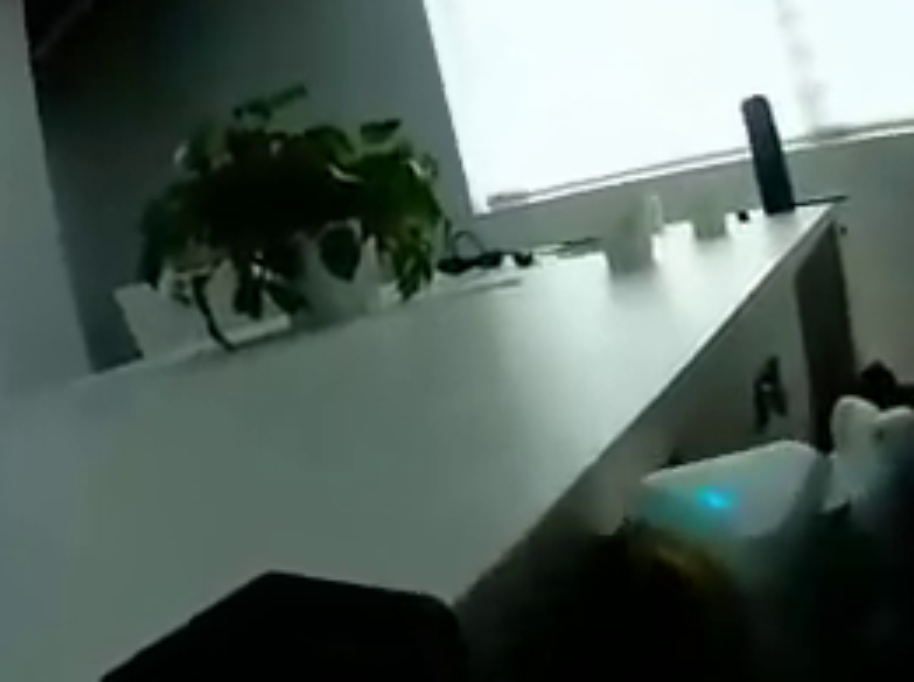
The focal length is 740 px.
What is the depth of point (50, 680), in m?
0.139
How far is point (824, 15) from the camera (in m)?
1.750
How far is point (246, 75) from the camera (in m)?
2.933
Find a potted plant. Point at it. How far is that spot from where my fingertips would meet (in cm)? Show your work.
Where the fingertips would meet: at (425, 663), depth ≈ 12.4 cm
Potted plant: at (281, 208), depth ≈ 90.3 cm
Forward = object depth − fingertip depth = 90.3 − 12.4 = 77.9 cm
Right of the fingertips ≈ -19.8 cm
Down from the fingertips ≈ -26.8 cm
Total distance = √(forward² + right² + down²) = √(77.9² + (-19.8)² + (-26.8)²) = 84.7 cm
